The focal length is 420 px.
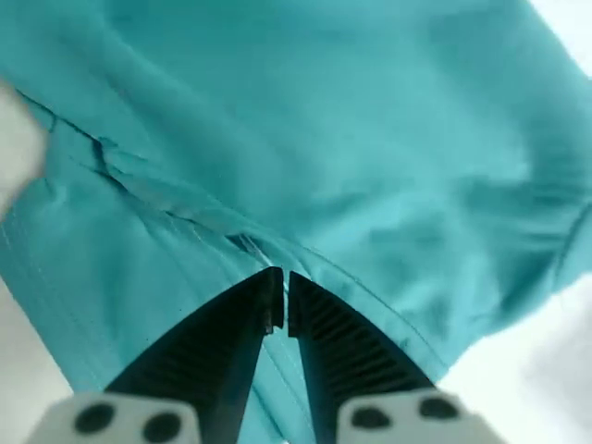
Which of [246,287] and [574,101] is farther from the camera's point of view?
[574,101]

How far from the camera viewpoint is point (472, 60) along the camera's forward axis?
15.2cm

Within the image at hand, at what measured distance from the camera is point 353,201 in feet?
0.51

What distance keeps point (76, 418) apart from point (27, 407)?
12.2 centimetres

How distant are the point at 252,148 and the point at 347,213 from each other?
0.139ft

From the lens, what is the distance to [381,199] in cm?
15.7

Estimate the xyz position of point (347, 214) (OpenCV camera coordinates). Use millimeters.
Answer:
(21, -1, 156)

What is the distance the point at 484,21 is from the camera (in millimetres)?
148

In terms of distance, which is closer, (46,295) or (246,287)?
(246,287)

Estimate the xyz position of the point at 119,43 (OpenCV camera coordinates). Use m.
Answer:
(-0.057, -0.057, 0.141)

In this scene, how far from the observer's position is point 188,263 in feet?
0.50

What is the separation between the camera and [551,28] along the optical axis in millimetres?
155

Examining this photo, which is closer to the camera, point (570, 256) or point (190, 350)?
point (190, 350)

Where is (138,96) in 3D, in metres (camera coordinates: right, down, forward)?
(-0.052, -0.041, 0.144)

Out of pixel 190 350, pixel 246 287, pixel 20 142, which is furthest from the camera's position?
pixel 20 142

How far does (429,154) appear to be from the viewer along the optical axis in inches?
6.18

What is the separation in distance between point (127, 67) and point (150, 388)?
0.11 meters

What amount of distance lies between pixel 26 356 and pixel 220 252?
0.282ft

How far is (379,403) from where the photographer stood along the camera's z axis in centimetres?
7.5

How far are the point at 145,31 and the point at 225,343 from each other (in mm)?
107

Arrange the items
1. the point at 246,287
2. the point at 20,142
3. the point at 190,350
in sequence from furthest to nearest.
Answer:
1. the point at 20,142
2. the point at 246,287
3. the point at 190,350

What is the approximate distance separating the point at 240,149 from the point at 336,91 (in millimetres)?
40

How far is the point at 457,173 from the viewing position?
159 millimetres
